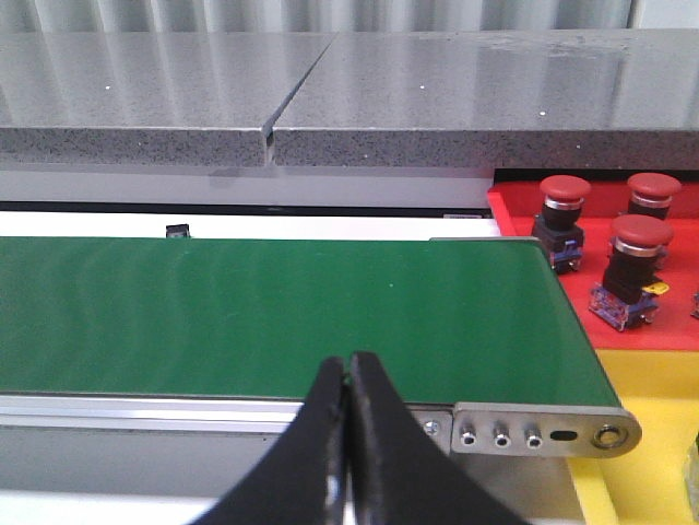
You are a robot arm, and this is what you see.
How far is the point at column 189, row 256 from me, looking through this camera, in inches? Approx. 14.2 inches
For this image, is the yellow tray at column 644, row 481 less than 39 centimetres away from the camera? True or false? True
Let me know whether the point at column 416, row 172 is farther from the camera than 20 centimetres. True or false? True
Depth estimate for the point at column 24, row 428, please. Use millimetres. Approx. 261 millimetres
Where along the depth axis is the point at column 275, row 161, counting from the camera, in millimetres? Approx. 528 millimetres
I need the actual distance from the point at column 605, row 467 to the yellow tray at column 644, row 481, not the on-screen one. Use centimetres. Approx. 1.9 centimetres
